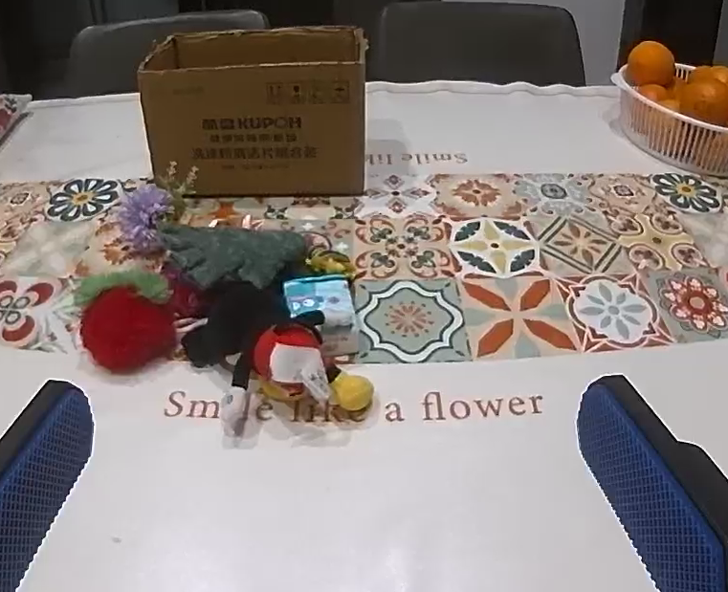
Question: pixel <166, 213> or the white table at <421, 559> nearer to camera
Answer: The white table at <421, 559>.

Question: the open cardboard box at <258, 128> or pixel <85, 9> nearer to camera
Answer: The open cardboard box at <258, 128>.

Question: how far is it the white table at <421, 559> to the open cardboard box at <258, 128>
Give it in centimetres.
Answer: Approximately 43.3 centimetres.

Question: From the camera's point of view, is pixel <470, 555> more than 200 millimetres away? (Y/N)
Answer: Y.

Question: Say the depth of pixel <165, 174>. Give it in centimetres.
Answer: Approximately 61.1 centimetres.

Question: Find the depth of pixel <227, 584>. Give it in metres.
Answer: Approximately 0.317 metres.

